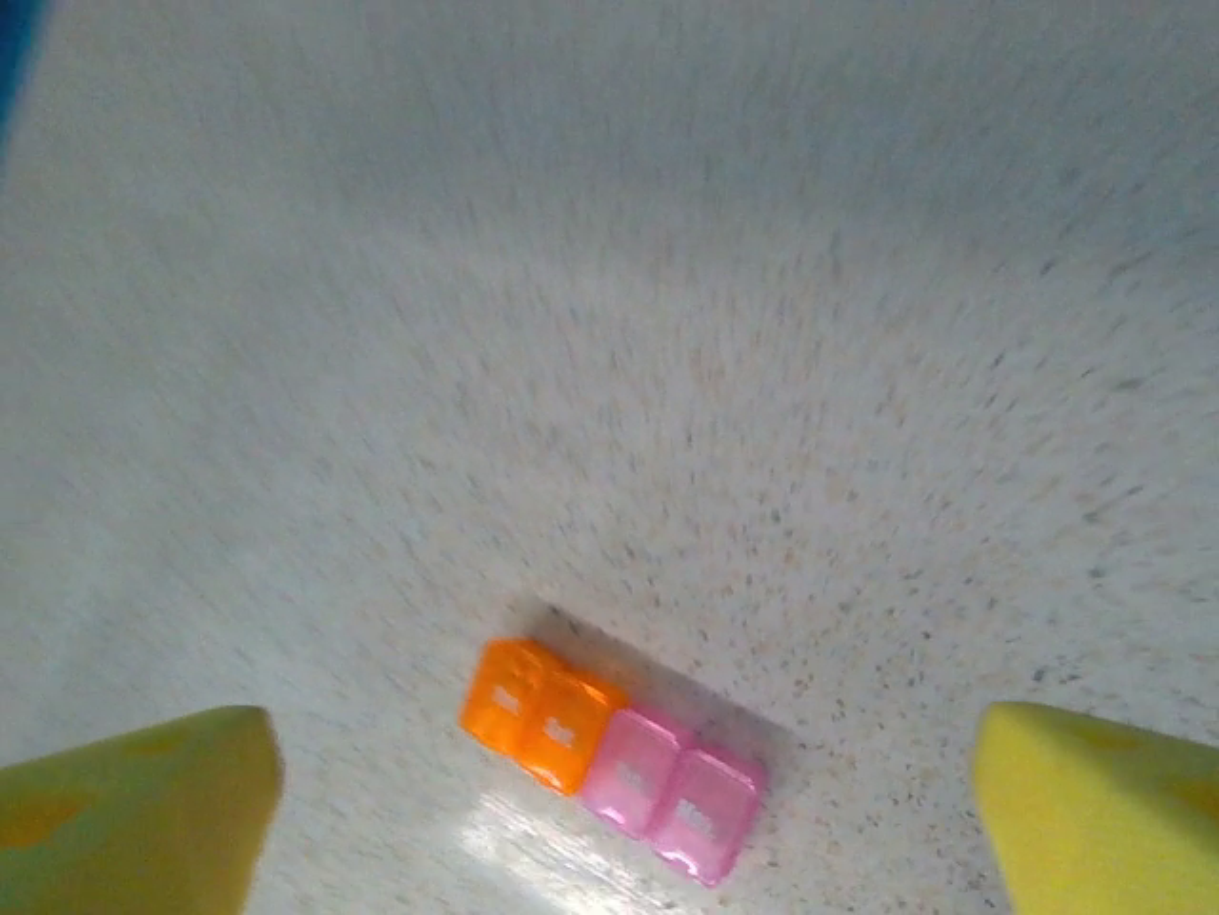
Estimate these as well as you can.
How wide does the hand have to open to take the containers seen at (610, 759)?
~3.8 cm
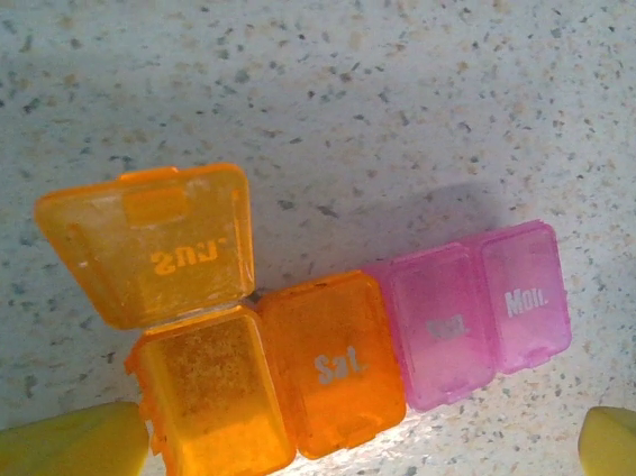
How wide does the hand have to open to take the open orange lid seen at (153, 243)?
~3.2 cm
